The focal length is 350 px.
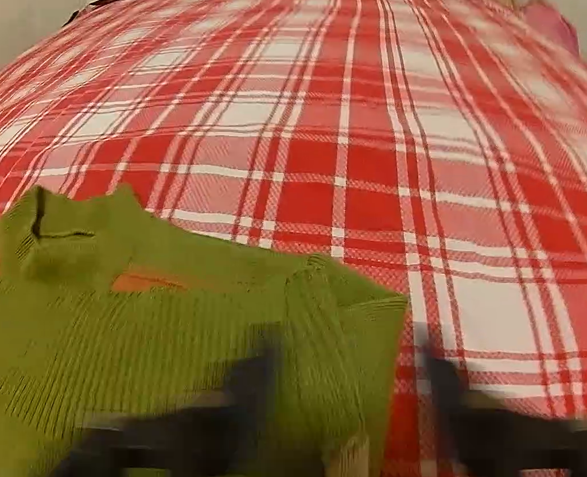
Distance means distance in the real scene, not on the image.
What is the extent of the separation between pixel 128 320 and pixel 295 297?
8.6 centimetres

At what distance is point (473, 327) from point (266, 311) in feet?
0.34

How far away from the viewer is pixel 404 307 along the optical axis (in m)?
0.16

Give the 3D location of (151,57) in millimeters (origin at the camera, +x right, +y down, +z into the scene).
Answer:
(-214, -259, 437)

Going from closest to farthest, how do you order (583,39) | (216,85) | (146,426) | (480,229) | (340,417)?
(146,426), (340,417), (480,229), (216,85), (583,39)

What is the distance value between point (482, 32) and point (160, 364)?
2.313 ft

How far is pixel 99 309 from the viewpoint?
0.17m

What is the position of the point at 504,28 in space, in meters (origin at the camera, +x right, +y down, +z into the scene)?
(0.438, -0.460, 0.562)

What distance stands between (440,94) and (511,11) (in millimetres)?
828

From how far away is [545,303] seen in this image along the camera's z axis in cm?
16.3

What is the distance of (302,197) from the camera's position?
226 mm

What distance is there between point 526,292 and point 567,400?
0.07m

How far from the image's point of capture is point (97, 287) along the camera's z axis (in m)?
0.18

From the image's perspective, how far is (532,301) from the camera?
0.542ft

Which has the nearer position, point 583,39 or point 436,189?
point 436,189

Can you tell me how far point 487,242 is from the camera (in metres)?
0.20

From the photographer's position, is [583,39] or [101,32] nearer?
[101,32]

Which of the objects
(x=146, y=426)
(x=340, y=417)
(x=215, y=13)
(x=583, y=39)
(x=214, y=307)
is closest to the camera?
(x=146, y=426)

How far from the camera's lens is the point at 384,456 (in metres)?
0.13

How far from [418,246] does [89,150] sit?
11.29 inches

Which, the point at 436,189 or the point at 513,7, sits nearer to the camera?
the point at 436,189

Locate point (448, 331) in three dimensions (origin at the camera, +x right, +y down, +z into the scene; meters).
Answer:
(0.077, 0.048, 0.163)

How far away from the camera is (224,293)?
0.572 feet
